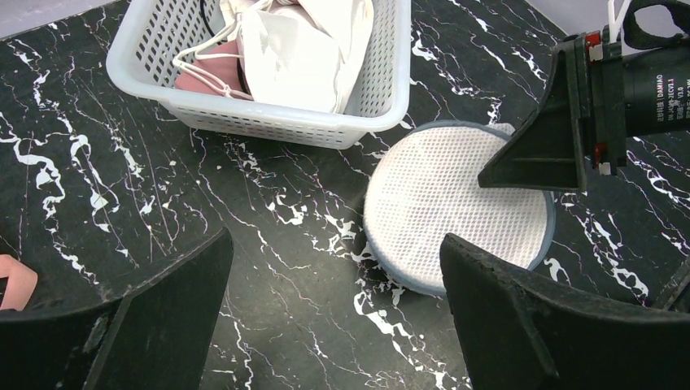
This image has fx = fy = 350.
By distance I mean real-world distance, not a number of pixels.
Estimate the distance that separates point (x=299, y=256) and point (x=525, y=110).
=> ~36.4 cm
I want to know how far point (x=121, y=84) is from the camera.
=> ~28.5 cm
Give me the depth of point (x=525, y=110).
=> ~47.4 cm
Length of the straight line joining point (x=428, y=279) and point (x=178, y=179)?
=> ~27.0 cm
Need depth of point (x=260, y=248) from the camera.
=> ~35.2 cm
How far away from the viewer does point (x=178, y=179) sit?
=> ~36.9 cm
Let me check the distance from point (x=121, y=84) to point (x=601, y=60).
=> ~34.7 cm
